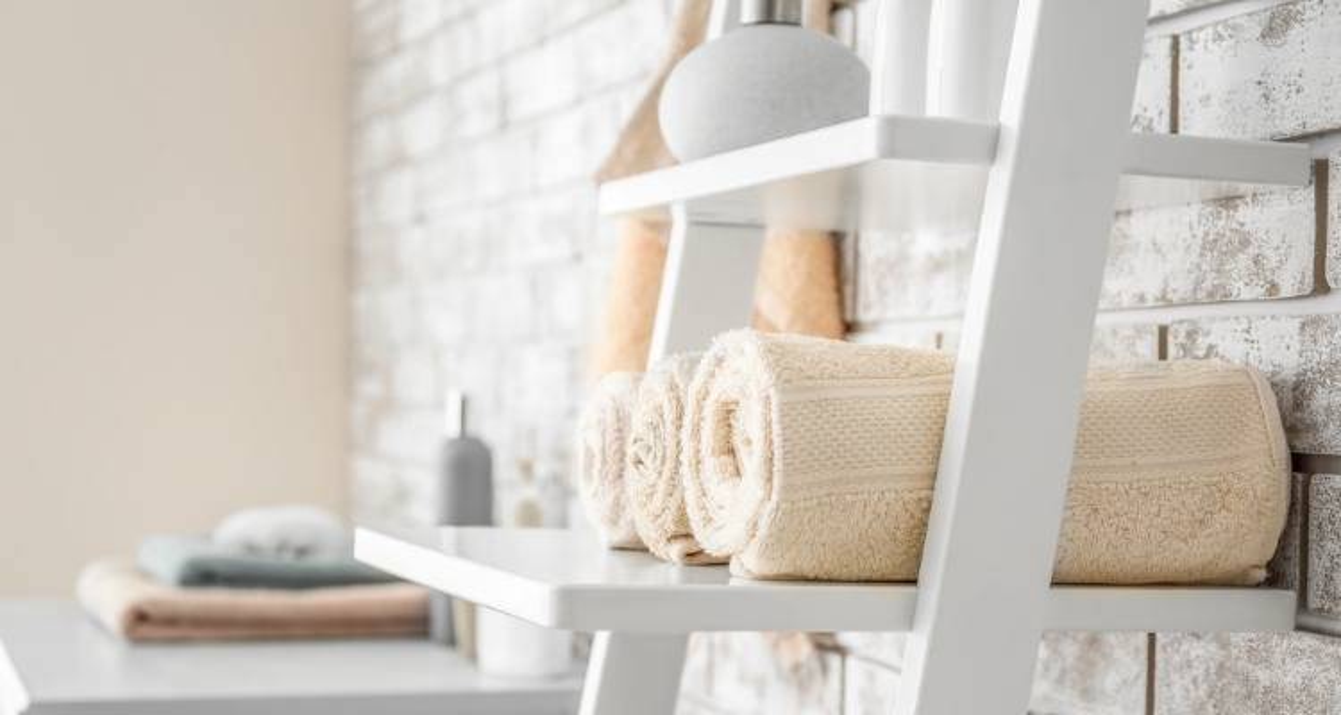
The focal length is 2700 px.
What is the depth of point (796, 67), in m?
1.60
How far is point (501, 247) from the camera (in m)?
2.81
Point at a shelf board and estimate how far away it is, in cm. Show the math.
Location: (748, 606)
Opposite edges: (354, 549), (1291, 628)
Size in pixels = sqrt((1291 - 354)**2 + (628 - 549)**2) = 940 px
Real size ~ 49.8 cm
Depth = focal length * real size / size in pixels = 2700 * 49.8 / 940 = 143.0 cm
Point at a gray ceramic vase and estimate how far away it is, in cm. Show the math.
Location: (760, 90)
Opposite edges: (658, 113), (864, 65)
Size in pixels = sqrt((864 - 658)**2 + (113 - 65)**2) = 212 px
Real size ~ 12.5 cm
Depth = focal length * real size / size in pixels = 2700 * 12.5 / 212 = 159.2 cm
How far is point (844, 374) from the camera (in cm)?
140.9
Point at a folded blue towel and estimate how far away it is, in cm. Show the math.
Location: (244, 567)
Opposite edges: (138, 558), (394, 580)
Size in pixels = sqrt((394 - 138)**2 + (580 - 558)**2) = 257 px
Real size ~ 24.5 cm
Depth = focal length * real size / size in pixels = 2700 * 24.5 / 257 = 257.4 cm
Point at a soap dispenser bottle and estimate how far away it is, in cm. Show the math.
Location: (458, 512)
Opposite edges: (458, 647), (462, 394)
Size in pixels = sqrt((462 - 458)**2 + (647 - 394)**2) = 253 px
Real size ~ 23.4 cm
Depth = focal length * real size / size in pixels = 2700 * 23.4 / 253 = 249.7 cm
